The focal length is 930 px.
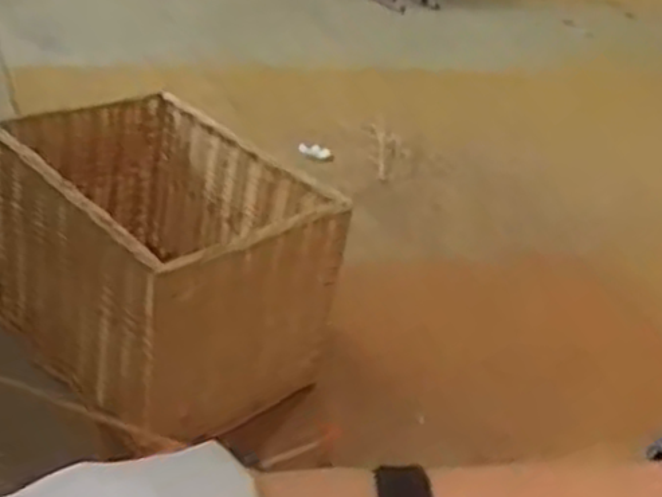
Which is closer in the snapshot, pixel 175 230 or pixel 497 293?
pixel 175 230

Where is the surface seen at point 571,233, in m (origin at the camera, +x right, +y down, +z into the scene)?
(0.552, -0.035, 2.142)

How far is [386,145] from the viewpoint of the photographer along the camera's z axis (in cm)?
224.3

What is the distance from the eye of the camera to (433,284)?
2.094 meters

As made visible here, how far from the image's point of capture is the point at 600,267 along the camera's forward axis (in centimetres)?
214.3

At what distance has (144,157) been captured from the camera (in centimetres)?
159.1

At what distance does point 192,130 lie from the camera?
1552mm

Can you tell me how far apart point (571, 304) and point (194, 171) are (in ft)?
3.190

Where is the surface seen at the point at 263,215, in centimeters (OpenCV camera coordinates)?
(-10.6, -5.2, 147.8)

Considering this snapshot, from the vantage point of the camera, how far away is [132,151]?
61.92 inches

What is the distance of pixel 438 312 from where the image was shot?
2.079 m

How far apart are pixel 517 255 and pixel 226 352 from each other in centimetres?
91.0

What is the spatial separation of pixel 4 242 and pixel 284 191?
44.1 cm

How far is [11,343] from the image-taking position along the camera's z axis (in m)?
1.504

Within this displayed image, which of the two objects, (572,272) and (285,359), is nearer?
(285,359)

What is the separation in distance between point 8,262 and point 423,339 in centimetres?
95.4

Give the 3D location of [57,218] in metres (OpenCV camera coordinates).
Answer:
(-0.379, -0.042, 1.296)

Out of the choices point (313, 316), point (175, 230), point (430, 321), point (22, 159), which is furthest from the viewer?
point (430, 321)

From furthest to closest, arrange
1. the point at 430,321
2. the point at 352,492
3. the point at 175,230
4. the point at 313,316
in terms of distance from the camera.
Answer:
the point at 430,321, the point at 175,230, the point at 313,316, the point at 352,492

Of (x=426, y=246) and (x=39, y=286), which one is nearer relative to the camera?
(x=39, y=286)

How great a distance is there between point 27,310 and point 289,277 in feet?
1.388

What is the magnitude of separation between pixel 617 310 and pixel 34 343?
129.5cm

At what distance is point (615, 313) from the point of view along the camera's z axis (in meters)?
2.120
